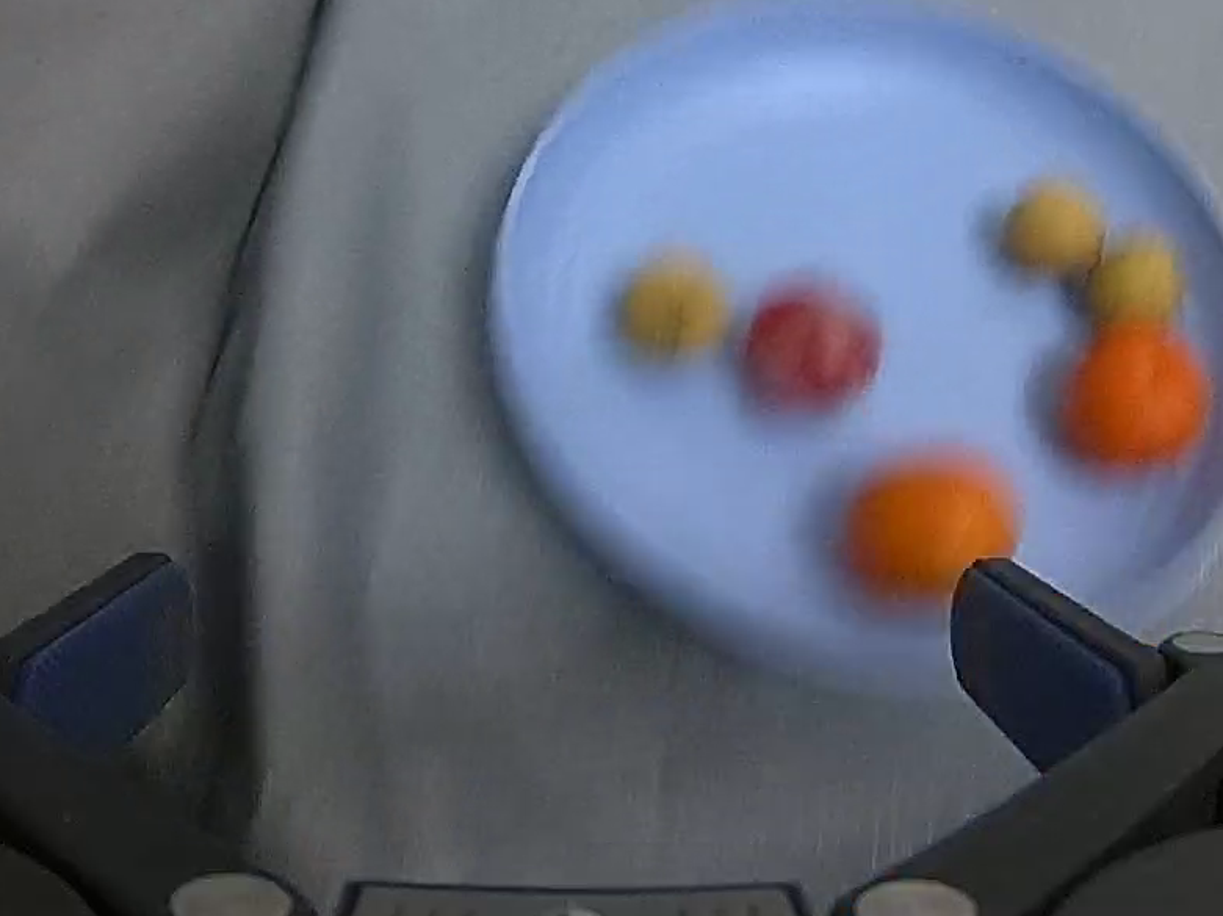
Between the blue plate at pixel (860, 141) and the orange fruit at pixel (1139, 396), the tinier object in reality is the orange fruit.
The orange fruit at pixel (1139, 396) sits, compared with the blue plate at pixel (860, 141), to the right in the photo.
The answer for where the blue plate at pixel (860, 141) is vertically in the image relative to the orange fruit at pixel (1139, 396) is up.
